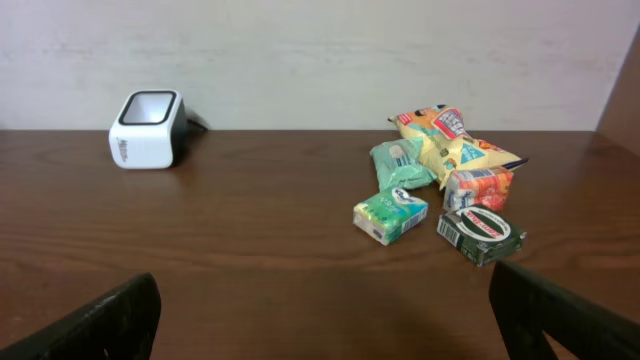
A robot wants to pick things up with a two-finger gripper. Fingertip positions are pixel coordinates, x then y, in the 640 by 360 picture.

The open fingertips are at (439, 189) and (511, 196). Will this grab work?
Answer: Yes

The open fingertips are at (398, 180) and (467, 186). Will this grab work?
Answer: No

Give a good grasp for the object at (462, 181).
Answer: [[442, 196], [513, 200]]

